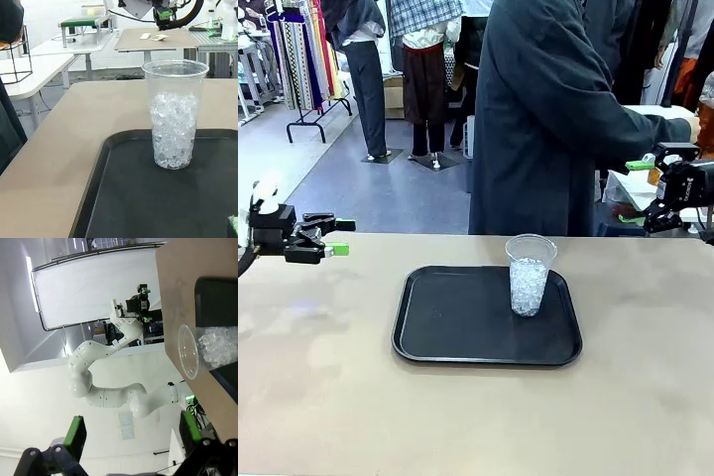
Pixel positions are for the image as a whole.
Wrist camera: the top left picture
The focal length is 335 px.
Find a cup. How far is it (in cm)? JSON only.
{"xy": [175, 115], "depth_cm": 44.3}
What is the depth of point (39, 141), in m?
0.611
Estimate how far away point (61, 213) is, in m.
0.412
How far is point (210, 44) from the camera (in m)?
2.230
